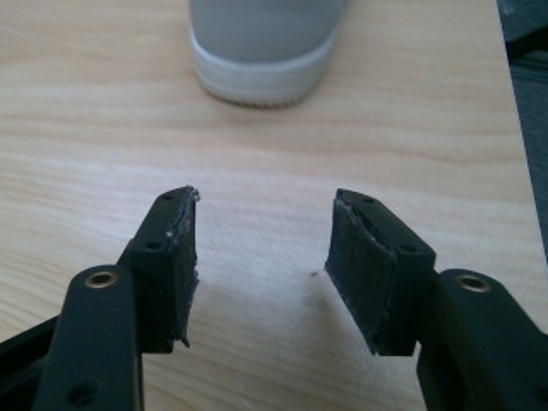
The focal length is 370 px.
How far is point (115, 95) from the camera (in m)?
0.17
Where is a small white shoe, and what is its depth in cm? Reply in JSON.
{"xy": [262, 40], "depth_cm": 13.4}
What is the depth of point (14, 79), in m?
0.18
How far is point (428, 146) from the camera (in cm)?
14.5
